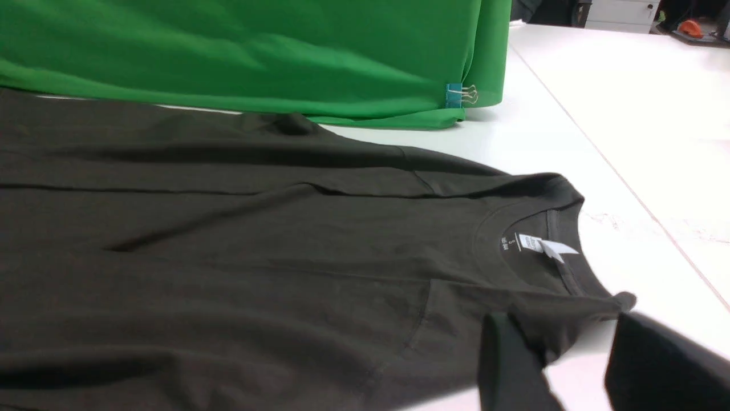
For this image, is pixel (606, 37) less than 1500mm away from the camera?
A. No
B. Yes
-> B
Estimate the distance from the camera to pixel (272, 228).
A. 445mm
B. 920mm
-> A
does pixel (526, 203) sit closer to the lens than pixel (590, 286) does
A. No
B. Yes
-> A
distance pixel (249, 230) and pixel (459, 164)
A. 221mm
B. 109mm
-> A
What distance is there between pixel (590, 286) and pixel (606, 37)?
A. 413mm
B. 847mm
-> B
Tell me the distance from the camera to pixel (249, 230).
A. 439mm
B. 768mm
-> A
What's the range from the camera to pixel (21, 160)?
A. 249mm
B. 507mm
-> B
What's the depth to pixel (459, 164)?
A. 526mm
B. 282mm
-> A
